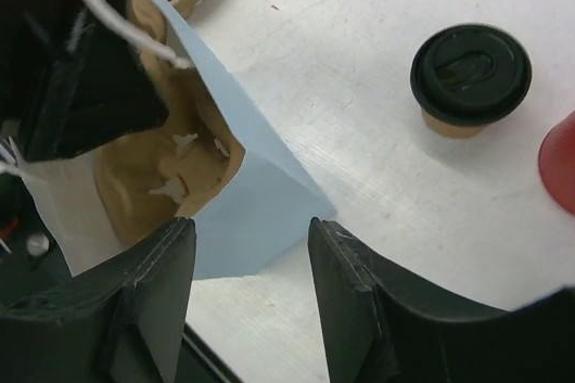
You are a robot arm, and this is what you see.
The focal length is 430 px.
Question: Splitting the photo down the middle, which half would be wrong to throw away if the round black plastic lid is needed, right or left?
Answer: Right.

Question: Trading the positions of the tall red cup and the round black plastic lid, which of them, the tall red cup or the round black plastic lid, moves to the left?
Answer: The tall red cup.

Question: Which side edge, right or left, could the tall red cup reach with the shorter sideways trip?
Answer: Right.

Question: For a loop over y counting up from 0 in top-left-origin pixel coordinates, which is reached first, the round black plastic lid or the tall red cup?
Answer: The round black plastic lid.

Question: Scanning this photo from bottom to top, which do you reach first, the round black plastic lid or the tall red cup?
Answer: The tall red cup.

